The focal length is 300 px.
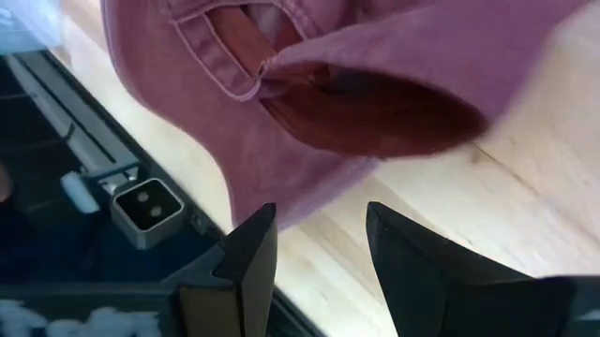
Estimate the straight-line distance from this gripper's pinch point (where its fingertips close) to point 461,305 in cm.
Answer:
5.8

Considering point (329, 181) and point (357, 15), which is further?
point (329, 181)

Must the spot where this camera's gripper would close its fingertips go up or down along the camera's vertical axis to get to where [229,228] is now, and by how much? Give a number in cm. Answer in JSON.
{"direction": "down", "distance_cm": 3.5}

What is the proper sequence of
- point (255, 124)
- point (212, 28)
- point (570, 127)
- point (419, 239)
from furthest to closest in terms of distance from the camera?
point (255, 124) > point (212, 28) > point (570, 127) > point (419, 239)

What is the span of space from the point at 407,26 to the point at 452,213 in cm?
10.5

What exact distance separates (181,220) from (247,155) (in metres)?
0.117

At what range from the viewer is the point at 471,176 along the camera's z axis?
14.2 centimetres

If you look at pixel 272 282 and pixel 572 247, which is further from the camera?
pixel 572 247

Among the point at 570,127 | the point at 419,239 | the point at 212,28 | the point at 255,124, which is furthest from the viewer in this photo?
the point at 255,124

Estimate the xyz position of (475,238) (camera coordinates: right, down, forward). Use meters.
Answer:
(0.090, 0.035, 0.153)

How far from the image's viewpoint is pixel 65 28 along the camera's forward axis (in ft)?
0.972

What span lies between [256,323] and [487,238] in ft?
0.419

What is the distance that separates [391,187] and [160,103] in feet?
0.517

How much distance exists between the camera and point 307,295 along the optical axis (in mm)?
242

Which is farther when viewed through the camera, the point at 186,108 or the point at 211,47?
the point at 186,108

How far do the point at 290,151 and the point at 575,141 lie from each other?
129 millimetres

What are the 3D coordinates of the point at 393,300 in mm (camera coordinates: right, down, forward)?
(27, 37, 85)

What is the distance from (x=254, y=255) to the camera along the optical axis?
70 mm

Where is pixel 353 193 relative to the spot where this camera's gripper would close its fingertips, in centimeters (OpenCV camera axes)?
(2.3, -0.4, 7.3)

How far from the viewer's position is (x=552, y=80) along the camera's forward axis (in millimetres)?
112

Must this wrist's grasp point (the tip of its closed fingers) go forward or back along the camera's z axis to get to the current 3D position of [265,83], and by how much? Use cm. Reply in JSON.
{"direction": "forward", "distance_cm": 3.9}

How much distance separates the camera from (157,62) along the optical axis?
0.182 m

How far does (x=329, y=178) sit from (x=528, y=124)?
92 millimetres

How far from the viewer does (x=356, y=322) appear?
22.4cm

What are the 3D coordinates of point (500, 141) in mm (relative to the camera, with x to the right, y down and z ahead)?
(87, -12, 130)

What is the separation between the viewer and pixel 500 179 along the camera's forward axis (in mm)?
136

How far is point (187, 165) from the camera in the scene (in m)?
0.266
